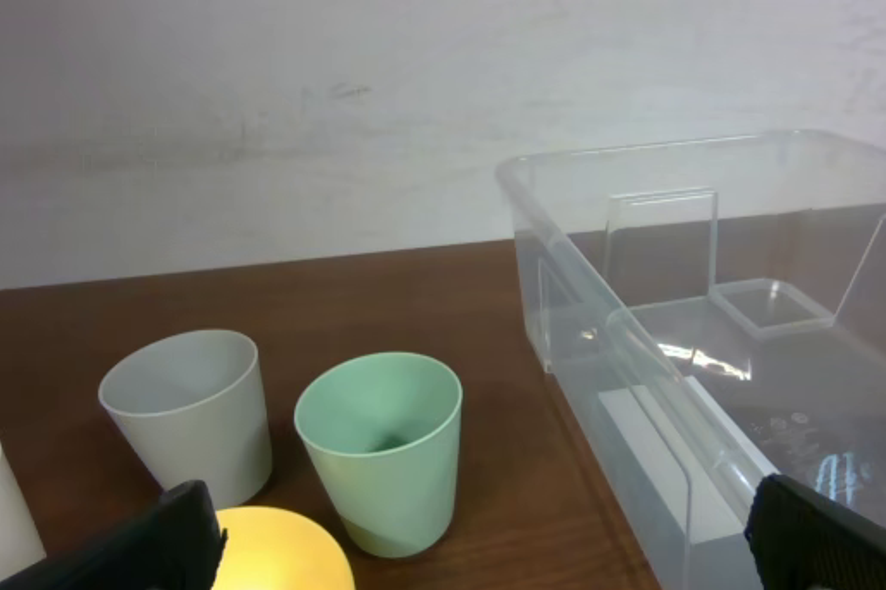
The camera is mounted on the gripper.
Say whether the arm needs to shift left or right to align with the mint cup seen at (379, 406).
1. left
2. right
1
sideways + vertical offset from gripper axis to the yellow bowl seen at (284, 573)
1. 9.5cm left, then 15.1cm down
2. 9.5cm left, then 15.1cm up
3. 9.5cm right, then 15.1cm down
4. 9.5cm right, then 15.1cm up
1
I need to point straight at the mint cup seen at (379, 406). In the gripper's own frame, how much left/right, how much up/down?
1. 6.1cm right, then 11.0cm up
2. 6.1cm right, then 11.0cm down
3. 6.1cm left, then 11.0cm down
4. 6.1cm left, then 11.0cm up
3
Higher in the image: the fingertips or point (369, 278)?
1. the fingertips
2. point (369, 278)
2
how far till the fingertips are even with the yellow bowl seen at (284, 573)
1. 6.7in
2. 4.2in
2
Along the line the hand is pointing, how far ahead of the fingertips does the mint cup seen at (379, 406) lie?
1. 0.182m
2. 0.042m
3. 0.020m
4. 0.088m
1
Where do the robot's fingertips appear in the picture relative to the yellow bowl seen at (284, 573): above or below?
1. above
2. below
1
